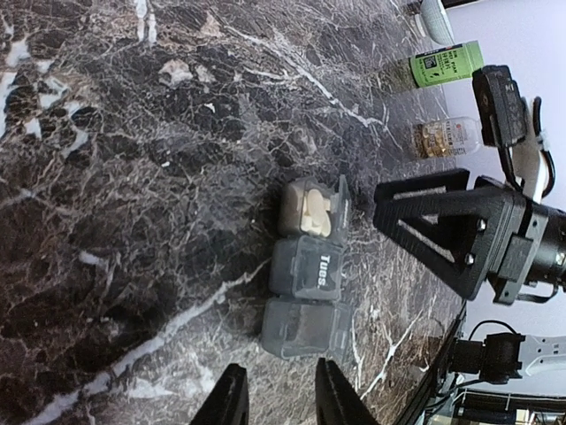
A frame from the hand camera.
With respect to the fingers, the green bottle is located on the right.
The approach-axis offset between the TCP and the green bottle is 31.7 centimetres.
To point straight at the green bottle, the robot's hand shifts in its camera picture up.
